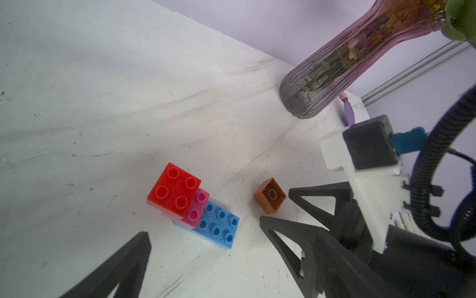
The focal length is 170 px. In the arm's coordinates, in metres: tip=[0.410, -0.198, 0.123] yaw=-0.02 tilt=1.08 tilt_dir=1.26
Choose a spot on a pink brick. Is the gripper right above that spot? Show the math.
Pink brick: at (197, 209)
Going straight down, the gripper lands at: (187, 246)
Offset right in the picture ≈ -0.005 m, after correcting for the viewing angle (in raw pixels, the point is right of the landing spot)
Offset up in the picture ≈ 0.027 m
Picture right, in the arm's axes = (cos(yaw), sin(yaw)) = (cos(-0.02), sin(-0.02)) = (1.000, -0.020)
Picture up, in the arm's axes = (-sin(yaw), cos(yaw)) = (0.020, 1.000)
Move = offset right · picture right + offset up · picture up = -0.005 · (1.000, -0.020) + 0.027 · (0.020, 1.000) = (-0.004, 0.027) m
New position = tip + move = (0.410, -0.198) + (-0.004, 0.027) = (0.406, -0.171) m
Length of the move = √((-0.004)² + 0.027²) = 0.027 m
Lined up (within 0.02 m)? 0.027 ≥ 0.02, so no
